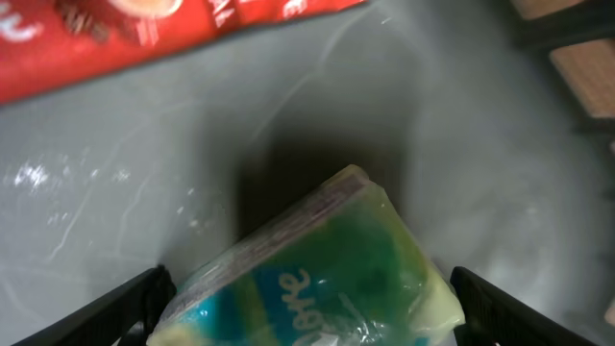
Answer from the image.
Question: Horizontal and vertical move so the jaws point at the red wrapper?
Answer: 5.1 cm to the left and 6.9 cm up.

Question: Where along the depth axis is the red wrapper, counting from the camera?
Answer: 6.8 cm.

